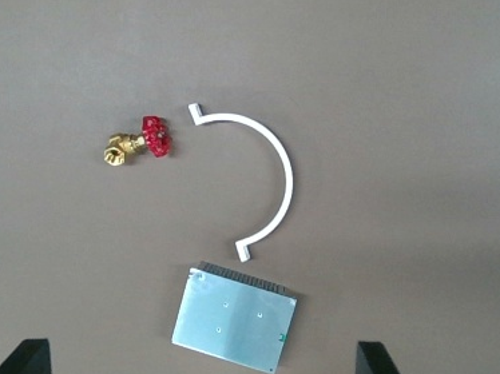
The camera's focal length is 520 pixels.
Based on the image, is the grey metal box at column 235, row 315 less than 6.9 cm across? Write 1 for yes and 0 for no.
0
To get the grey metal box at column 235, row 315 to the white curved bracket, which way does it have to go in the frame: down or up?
Up
